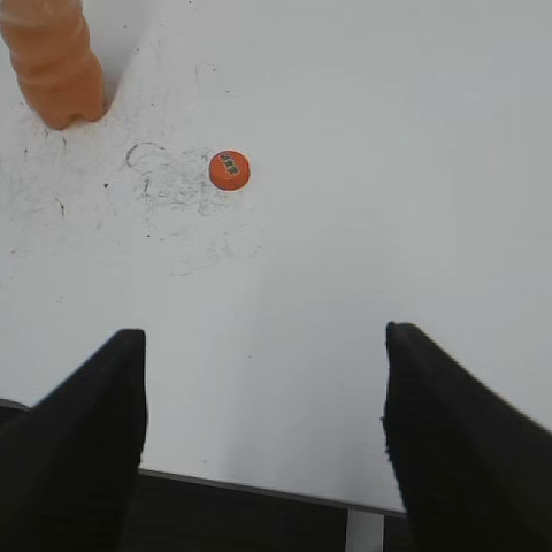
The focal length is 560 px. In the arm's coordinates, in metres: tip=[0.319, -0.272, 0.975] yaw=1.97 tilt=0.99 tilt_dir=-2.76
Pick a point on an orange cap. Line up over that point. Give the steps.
Orange cap: at (229, 166)
Where the gripper would land: (252, 515)
Gap right in the picture ≈ -0.016 m
Gap up in the picture ≈ 0.227 m
Picture right, in the arm's axes = (cos(yaw), sin(yaw)) = (cos(1.97), sin(1.97)) = (-0.389, 0.921)
Picture up, in the arm's axes = (-sin(yaw), cos(yaw)) = (-0.921, -0.389)
Move = gap right × picture right + gap up × picture up = -0.016 × (-0.389, 0.921) + 0.227 × (-0.921, -0.389) = (-0.203, -0.103) m
New position = tip + move = (0.319, -0.272) + (-0.203, -0.103) = (0.116, -0.375) m
Length of the move = √((-0.203)² + (-0.103)²) = 0.228 m
Lined up to begin with (within 0.02 m)? 0.228 ≥ 0.02, so no
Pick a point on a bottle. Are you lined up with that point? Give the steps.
Bottle: at (45, 33)
Where the gripper would land: (252, 515)
Gap right in the picture ≈ -0.129 m
Gap up in the picture ≈ 0.265 m
Picture right, in the arm's axes = (cos(yaw), sin(yaw)) = (cos(1.97), sin(1.97)) = (-0.389, 0.921)
Picture up, in the arm's axes = (-sin(yaw), cos(yaw)) = (-0.921, -0.389)
Move = gap right × picture right + gap up × picture up = -0.129 × (-0.389, 0.921) + 0.265 × (-0.921, -0.389) = (-0.194, -0.222) m
New position = tip + move = (0.319, -0.272) + (-0.194, -0.222) = (0.125, -0.494) m
Length of the move = √((-0.194)² + (-0.222)²) = 0.295 m
Lined up (within 0.02 m)? 0.295 ≥ 0.02, so no
